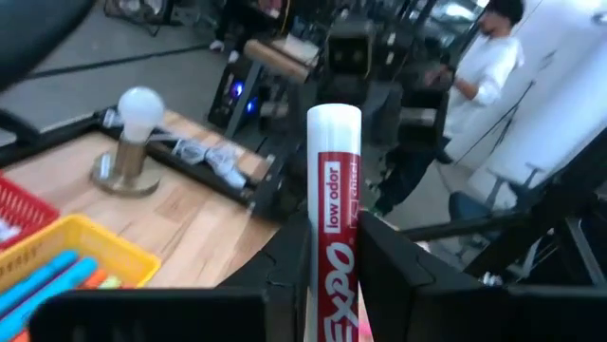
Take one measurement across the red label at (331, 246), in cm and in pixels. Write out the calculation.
True span ~ 1.0 cm
Edges: (319, 246), (355, 247)
Span in pixels = sqrt((355 - 319)**2 + (247 - 246)**2) = 36 px
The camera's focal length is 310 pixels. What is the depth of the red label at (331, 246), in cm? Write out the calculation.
Distance from the camera = focal length * true span / span in pixels = 310 * 1.0 / 36 = 8.6 cm
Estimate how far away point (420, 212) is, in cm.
277.8
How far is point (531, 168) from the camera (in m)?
3.089
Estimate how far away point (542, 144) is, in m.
3.060
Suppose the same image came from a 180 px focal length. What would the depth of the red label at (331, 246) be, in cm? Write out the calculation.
Distance from the camera = focal length * true span / span in pixels = 180 * 1.0 / 36 = 5.0 cm
